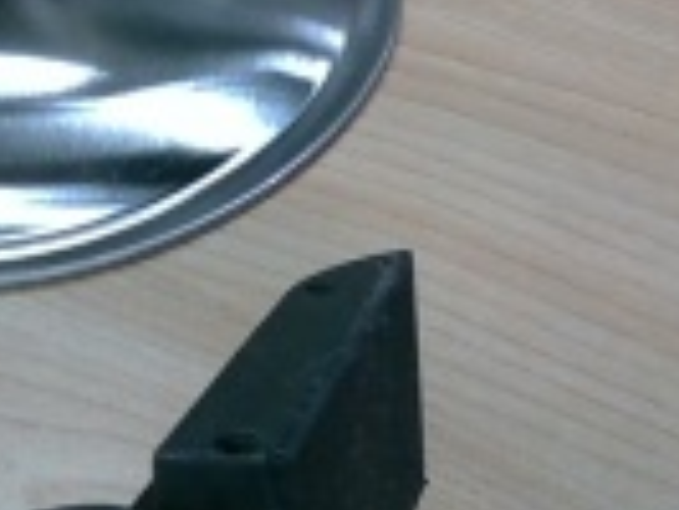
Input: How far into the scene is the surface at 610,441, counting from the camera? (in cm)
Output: Roughly 18.1 cm.
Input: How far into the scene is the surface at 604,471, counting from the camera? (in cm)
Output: Roughly 17.7 cm.
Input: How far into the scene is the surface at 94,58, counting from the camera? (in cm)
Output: Roughly 25.1 cm.
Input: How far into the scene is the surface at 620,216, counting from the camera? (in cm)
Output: Roughly 21.0 cm.
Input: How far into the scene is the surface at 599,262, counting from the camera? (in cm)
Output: Roughly 20.4 cm.
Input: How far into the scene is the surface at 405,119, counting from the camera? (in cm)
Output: Roughly 23.7 cm.
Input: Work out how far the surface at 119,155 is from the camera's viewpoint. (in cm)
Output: Around 23.7 cm.
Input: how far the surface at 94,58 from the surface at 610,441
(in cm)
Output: About 13.7 cm.
